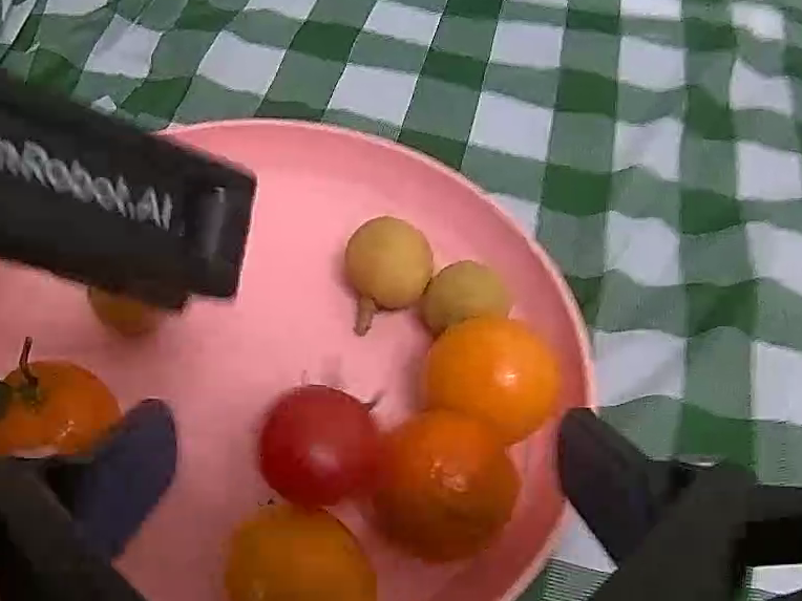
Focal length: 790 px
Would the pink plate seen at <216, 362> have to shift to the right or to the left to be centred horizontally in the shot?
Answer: right
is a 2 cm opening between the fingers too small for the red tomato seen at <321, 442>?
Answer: yes
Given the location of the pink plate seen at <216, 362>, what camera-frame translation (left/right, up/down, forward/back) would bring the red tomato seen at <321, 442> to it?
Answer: left 3.6 cm, up 1.1 cm and forward 5.2 cm
